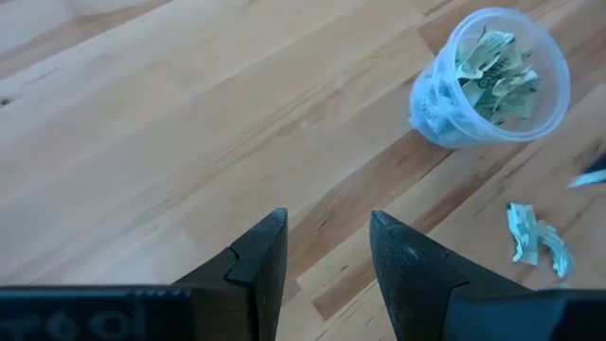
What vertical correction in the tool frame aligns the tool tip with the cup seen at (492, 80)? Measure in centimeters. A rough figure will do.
up 4

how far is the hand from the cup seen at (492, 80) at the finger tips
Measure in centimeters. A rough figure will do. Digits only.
21

